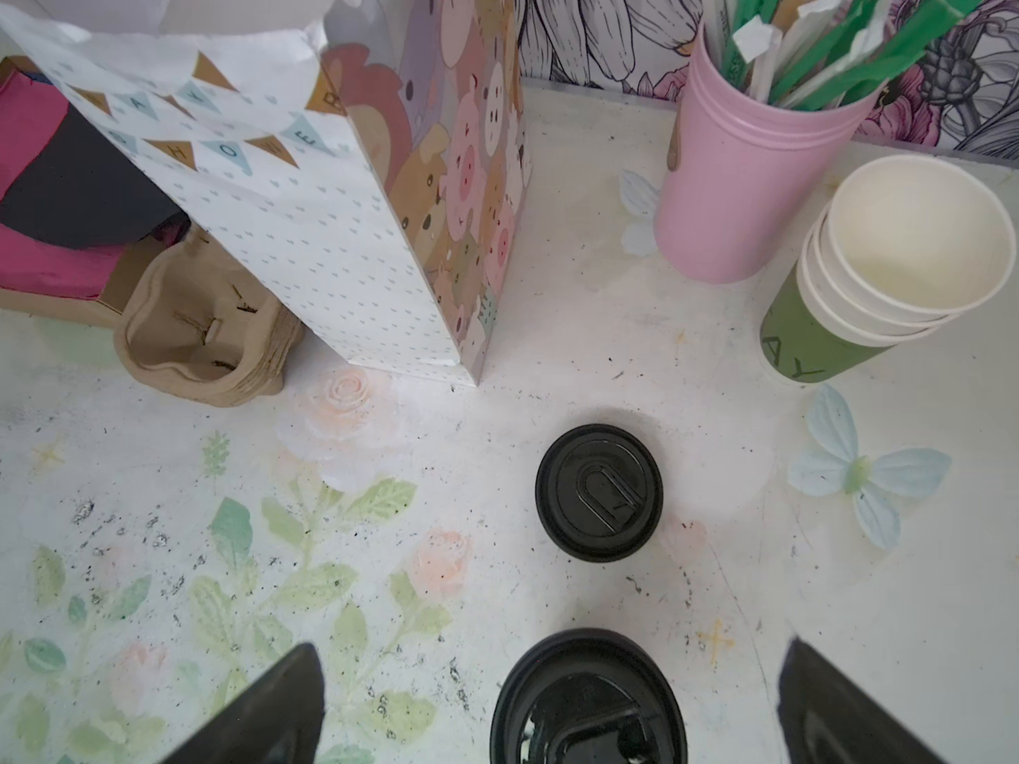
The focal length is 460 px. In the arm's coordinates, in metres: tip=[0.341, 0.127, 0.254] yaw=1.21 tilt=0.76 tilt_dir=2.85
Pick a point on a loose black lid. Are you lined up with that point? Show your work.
Loose black lid: pixel (599, 491)
Spot straight below the gripper: (566, 586)
Error right in the picture ≈ 0.023 m
Error up in the picture ≈ 0.058 m
Picture right, in the arm's axes = (cos(yaw), sin(yaw)) = (cos(1.21), sin(1.21)) = (0.353, 0.936)
Picture up, in the arm's axes = (-sin(yaw), cos(yaw)) = (-0.936, 0.353)
Move = error right * picture right + error up * picture up = 0.023 * (0.353, 0.936) + 0.058 * (-0.936, 0.353) = (-0.046, 0.042) m
New position = tip + move = (0.341, 0.127) + (-0.046, 0.042) = (0.295, 0.169) m
Length of the move = sqrt((-0.046)^2 + 0.042^2) = 0.062 m
Lined up (within 0.02 m)? 0.062 >= 0.02, so no
